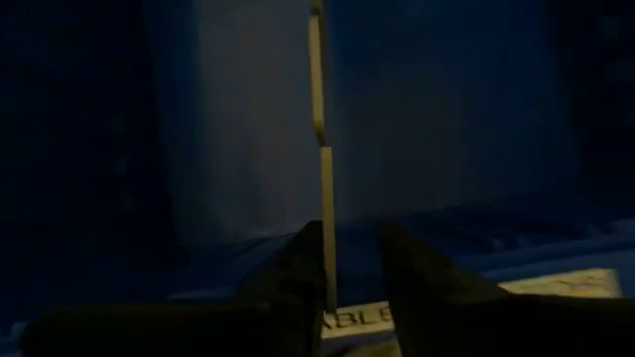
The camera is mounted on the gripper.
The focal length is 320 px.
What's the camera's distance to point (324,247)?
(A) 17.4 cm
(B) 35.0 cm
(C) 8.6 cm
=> (C)
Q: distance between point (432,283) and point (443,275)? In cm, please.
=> 0.4 cm.
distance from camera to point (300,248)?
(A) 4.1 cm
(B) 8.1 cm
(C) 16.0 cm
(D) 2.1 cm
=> (B)
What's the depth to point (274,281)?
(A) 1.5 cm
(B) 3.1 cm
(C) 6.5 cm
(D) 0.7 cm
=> (C)
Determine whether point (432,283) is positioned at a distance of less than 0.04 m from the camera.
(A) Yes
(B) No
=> (B)
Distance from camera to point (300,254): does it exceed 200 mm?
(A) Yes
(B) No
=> (B)
